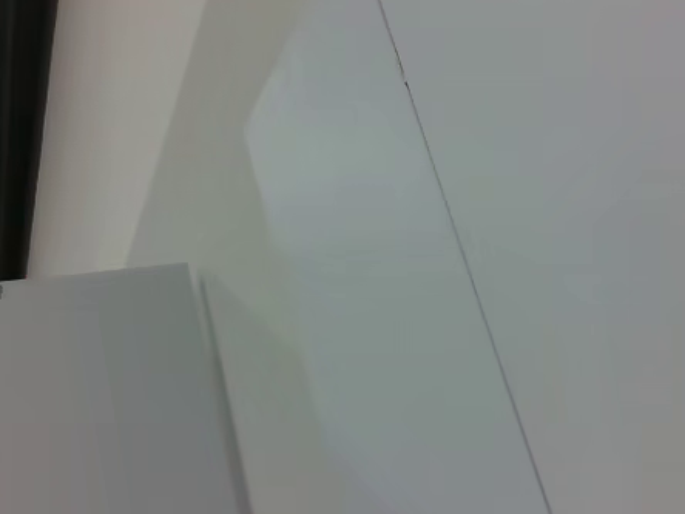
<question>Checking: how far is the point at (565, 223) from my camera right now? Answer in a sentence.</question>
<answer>The camera is separated from the point at (565, 223) by 24 inches.</answer>
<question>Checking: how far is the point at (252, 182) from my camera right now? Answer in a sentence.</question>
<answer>The camera is separated from the point at (252, 182) by 45 inches.</answer>
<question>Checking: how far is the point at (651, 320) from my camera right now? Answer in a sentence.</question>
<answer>The camera is separated from the point at (651, 320) by 22 inches.</answer>
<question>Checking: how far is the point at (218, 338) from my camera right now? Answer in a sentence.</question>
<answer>The camera is separated from the point at (218, 338) by 53 inches.</answer>
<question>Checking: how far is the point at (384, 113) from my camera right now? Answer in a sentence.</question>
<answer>The camera is separated from the point at (384, 113) by 33 inches.</answer>
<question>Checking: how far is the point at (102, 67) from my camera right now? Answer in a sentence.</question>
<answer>The camera is separated from the point at (102, 67) by 74 inches.</answer>
